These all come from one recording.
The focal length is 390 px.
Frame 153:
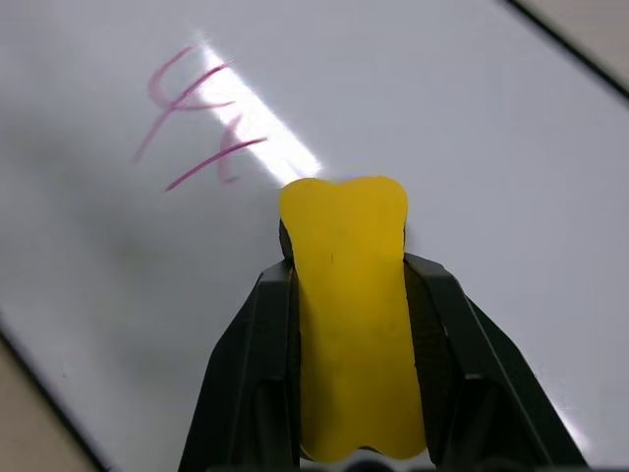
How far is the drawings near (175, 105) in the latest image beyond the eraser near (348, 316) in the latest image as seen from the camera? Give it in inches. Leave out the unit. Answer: 1.8
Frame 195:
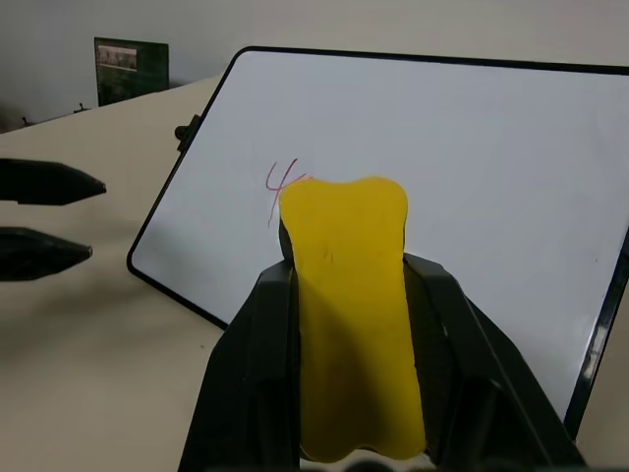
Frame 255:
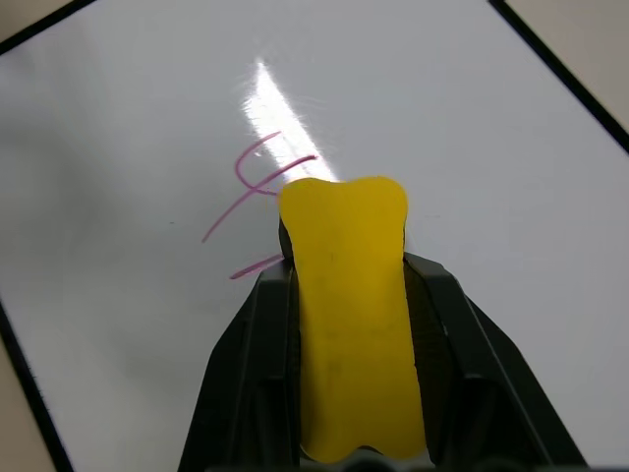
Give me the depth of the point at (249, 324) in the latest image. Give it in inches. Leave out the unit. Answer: 2.8
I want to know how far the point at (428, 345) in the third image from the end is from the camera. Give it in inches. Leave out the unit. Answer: 2.9
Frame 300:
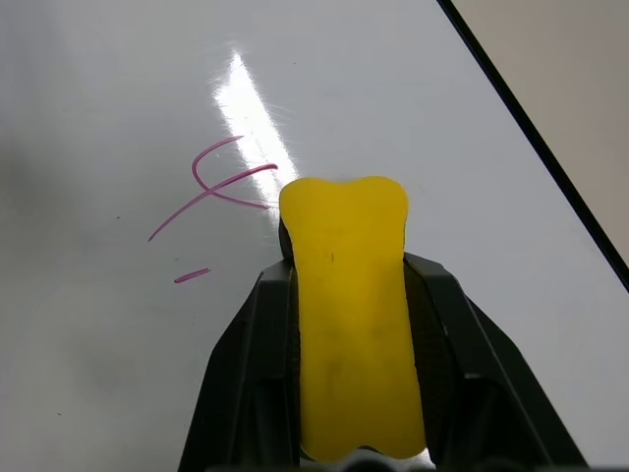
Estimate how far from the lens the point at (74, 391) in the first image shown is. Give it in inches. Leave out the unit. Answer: 4.4
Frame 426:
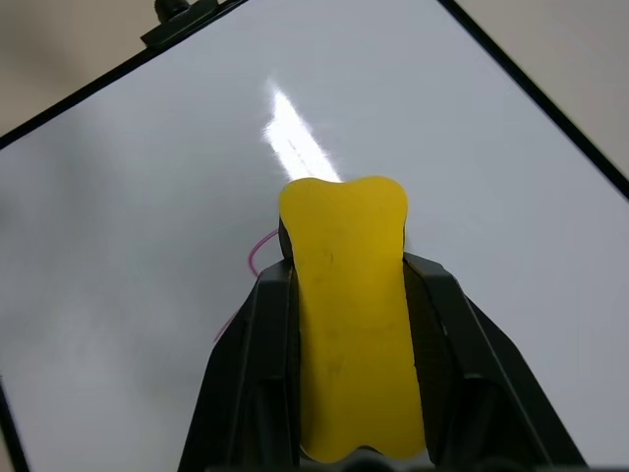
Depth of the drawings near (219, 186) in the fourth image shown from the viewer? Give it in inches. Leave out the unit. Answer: 4.8
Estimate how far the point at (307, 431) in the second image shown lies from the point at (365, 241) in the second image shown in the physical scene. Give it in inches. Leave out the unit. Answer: 1.7
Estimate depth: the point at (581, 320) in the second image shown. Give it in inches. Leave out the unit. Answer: 6.3
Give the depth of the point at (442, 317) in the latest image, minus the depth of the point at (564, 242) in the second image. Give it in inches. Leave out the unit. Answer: -4.0
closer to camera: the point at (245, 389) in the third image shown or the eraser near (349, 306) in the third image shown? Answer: point at (245, 389) in the third image shown
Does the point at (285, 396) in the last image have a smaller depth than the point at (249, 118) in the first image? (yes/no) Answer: yes
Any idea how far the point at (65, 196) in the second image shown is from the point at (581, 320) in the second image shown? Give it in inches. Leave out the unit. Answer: 11.4
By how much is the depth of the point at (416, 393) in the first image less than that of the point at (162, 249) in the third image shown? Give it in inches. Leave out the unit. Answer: 2.2
